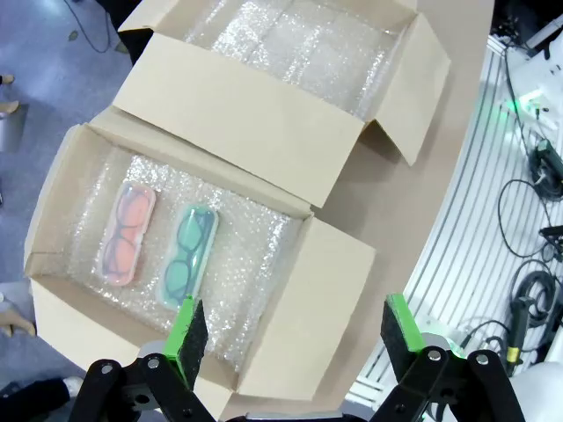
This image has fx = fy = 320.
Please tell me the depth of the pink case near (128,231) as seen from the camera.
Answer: 473mm
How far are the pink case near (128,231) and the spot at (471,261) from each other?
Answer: 702mm
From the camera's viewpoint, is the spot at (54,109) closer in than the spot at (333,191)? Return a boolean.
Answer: false
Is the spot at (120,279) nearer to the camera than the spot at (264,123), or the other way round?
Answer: the spot at (264,123)
